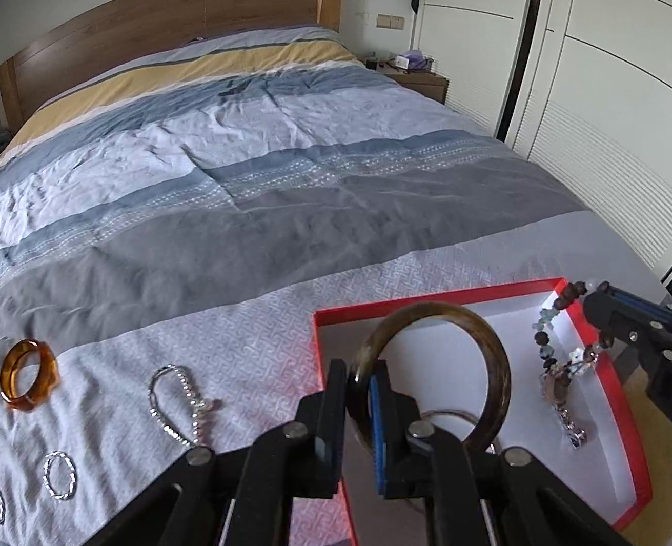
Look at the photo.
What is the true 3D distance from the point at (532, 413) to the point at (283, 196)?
318 mm
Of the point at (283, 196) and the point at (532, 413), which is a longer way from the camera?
the point at (283, 196)
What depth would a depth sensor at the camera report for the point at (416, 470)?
62 mm
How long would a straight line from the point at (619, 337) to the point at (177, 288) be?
313 mm
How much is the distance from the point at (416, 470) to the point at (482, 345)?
82 mm
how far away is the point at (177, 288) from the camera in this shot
250 mm
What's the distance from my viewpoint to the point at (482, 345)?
128 mm
